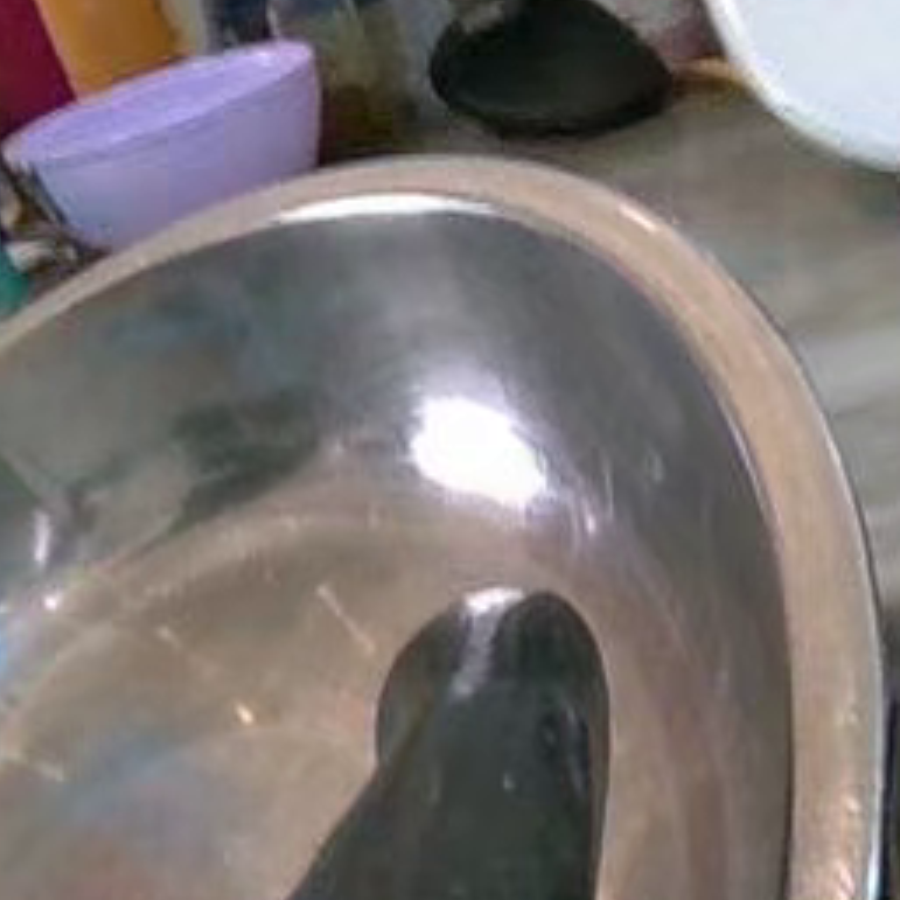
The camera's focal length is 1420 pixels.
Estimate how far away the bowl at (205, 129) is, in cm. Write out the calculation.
Real size ≈ 11.6 cm
Edge pixels: (50, 195), (318, 83)
Size in pixels = √((318 - 50)² + (195 - 83)²) = 290 px
Distance = focal length · real size / size in pixels = 1420 · 11.6 / 290 = 56.8 cm
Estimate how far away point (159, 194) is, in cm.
55.2
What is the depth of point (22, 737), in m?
0.179
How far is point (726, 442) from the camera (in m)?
0.100
